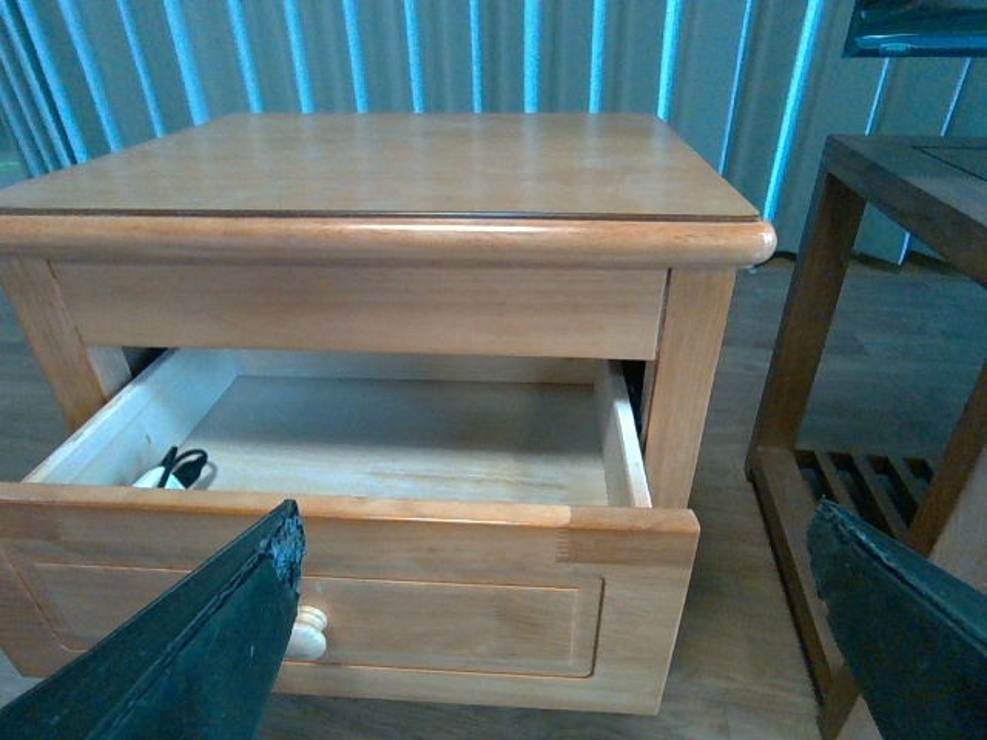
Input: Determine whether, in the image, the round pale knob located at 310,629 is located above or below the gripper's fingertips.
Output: below
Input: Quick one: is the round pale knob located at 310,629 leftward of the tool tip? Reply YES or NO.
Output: YES
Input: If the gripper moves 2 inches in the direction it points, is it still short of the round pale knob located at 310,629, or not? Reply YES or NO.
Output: YES
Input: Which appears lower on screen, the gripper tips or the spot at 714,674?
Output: the spot at 714,674
